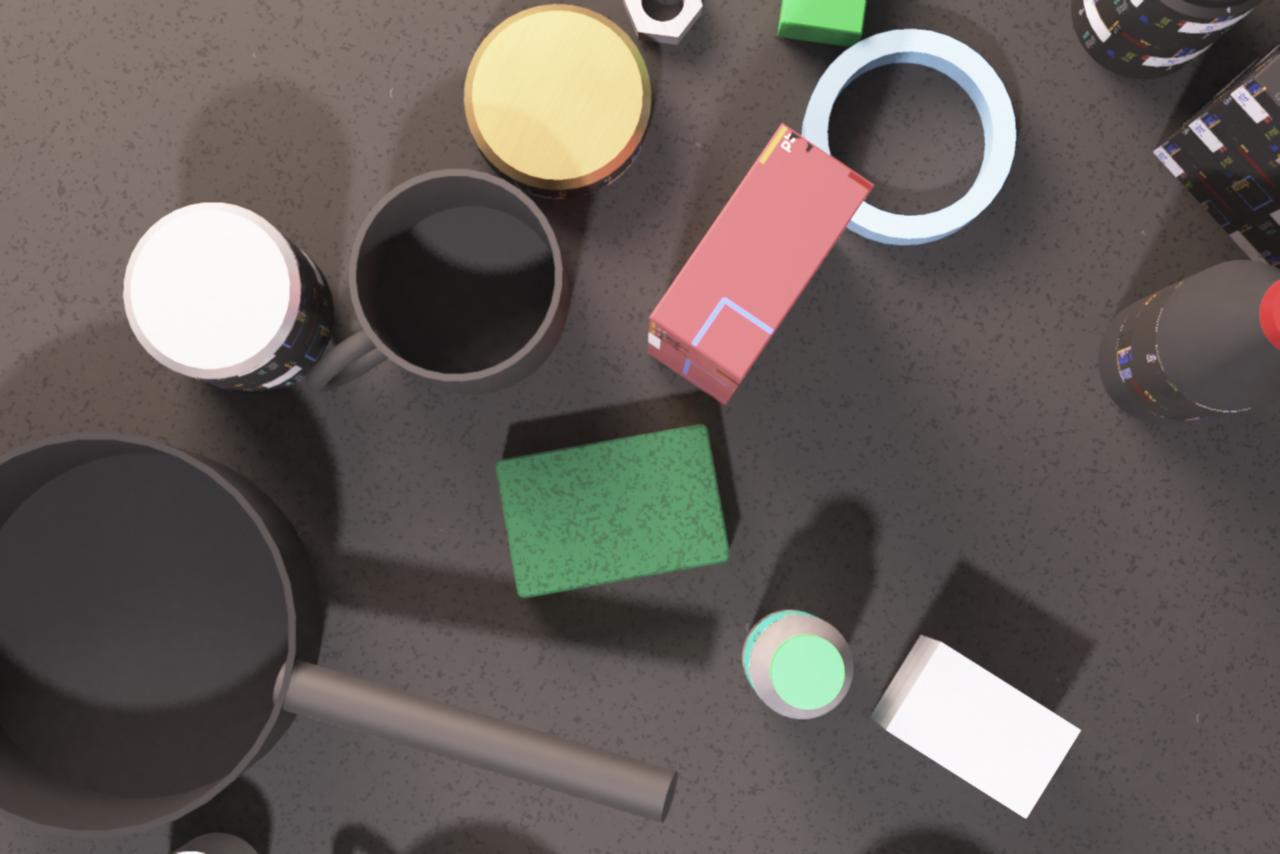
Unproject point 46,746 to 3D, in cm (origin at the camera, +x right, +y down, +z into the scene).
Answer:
(-27.3, 14.7, 101.3)

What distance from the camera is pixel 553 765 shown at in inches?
35.47

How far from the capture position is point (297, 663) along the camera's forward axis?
93.1 centimetres

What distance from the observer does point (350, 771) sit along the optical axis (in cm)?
101.7

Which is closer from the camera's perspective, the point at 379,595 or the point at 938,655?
the point at 938,655

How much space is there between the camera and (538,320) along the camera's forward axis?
102.3cm

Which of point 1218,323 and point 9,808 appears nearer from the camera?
point 1218,323

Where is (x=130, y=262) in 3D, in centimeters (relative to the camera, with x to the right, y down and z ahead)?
(-21.3, -6.9, 92.1)

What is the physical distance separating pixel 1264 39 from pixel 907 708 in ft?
1.183

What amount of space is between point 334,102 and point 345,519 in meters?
0.195

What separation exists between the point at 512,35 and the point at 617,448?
19.3 cm

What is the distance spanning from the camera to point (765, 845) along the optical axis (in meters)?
1.015

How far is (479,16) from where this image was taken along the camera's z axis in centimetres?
103.4

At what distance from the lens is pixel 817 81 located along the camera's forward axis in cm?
103.2

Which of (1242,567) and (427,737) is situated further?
(1242,567)

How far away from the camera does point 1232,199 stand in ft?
3.239

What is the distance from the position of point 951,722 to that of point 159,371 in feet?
1.300

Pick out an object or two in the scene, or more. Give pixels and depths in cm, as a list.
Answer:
- mug (452,287): 102.3 cm
- can (228,299): 91.7 cm
